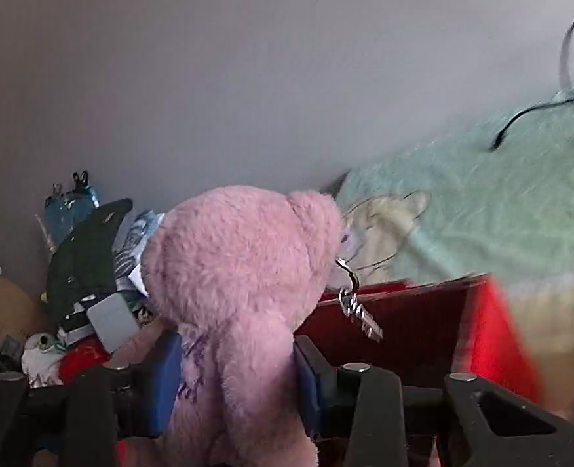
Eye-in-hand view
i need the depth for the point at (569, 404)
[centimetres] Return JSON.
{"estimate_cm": 24.6}
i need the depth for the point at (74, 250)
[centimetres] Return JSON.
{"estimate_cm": 74.2}
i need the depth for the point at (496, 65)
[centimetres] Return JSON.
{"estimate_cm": 49.6}
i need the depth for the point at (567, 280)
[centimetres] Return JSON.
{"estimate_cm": 31.1}
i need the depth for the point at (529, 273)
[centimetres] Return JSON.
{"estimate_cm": 34.3}
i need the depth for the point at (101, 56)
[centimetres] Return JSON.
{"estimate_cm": 70.5}
